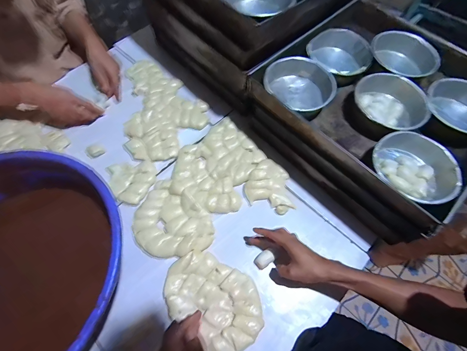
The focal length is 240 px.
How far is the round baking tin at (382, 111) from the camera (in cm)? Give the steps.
Endpoints: (343, 111), (430, 111)
True span ≈ 19.2 cm
Span in the image = 430 − 343 = 87 px
Depth = focal length × true span / span in the image = 240 × 19.2 / 87 = 53.0 cm
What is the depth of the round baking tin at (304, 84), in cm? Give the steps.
Endpoints: (263, 84), (336, 84)
True span ≈ 17.1 cm
Span in the image = 336 − 263 = 73 px
Depth = focal length × true span / span in the image = 240 × 17.1 / 73 = 56.2 cm
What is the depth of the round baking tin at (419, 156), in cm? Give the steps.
Endpoints: (374, 146), (461, 189)
True span ≈ 18.9 cm
Span in the image = √((461 − 374)² + (189 − 146)²) = 97 px
Depth = focal length × true span / span in the image = 240 × 18.9 / 97 = 46.8 cm
